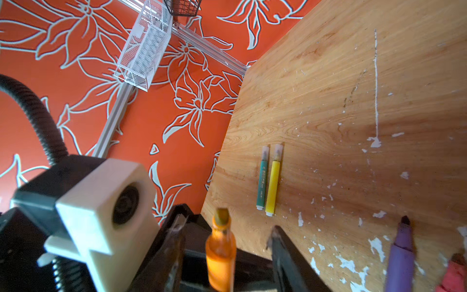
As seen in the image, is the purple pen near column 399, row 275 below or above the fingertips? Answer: The purple pen near column 399, row 275 appears below the fingertips in the image.
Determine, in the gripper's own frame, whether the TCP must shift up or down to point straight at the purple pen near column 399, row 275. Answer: Move down.
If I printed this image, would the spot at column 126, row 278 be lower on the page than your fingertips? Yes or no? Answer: Yes.
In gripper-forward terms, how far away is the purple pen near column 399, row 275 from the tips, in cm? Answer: The purple pen near column 399, row 275 is 1.2 centimeters ahead.
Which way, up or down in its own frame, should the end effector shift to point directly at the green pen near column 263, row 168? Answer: Shift down.
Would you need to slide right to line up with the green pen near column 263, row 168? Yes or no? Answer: Yes
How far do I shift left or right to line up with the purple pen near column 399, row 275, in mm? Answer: 144 millimeters right, roughly.
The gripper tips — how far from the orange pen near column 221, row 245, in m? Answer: Something like 0.017 meters.
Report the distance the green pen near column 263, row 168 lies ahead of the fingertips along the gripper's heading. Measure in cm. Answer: 24.0 centimeters.
